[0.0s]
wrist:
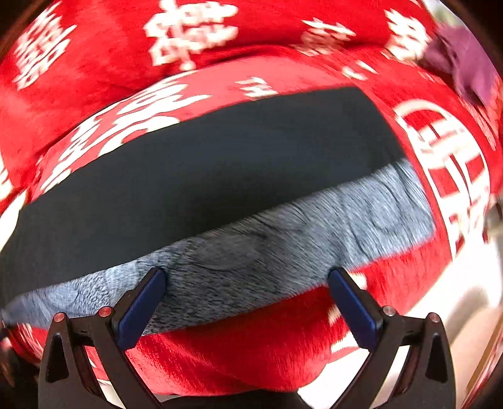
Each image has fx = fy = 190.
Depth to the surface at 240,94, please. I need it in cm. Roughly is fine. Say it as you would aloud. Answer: twenty-one centimetres
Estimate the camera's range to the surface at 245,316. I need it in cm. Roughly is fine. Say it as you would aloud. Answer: eleven centimetres
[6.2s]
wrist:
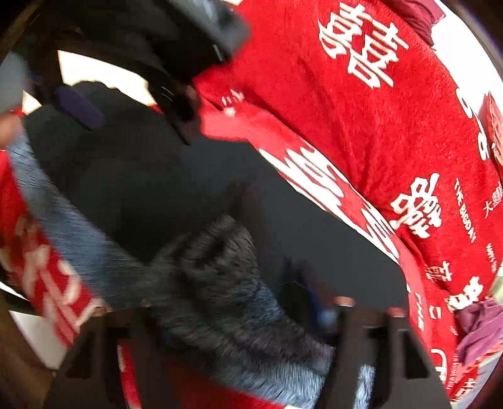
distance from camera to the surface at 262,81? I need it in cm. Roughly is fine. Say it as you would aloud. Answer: thirty-eight centimetres
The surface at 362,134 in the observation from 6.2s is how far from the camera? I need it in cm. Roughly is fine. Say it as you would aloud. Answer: thirty-six centimetres
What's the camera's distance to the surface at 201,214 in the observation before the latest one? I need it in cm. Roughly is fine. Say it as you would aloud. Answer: eleven centimetres
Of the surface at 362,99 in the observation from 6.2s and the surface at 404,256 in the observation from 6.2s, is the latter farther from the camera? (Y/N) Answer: Y
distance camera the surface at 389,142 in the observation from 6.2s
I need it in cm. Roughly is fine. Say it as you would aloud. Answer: thirty-four centimetres
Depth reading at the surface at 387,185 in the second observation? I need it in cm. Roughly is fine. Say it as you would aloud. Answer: thirty-nine centimetres
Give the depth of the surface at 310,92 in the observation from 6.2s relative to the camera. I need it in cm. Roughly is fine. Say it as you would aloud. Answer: thirty-six centimetres
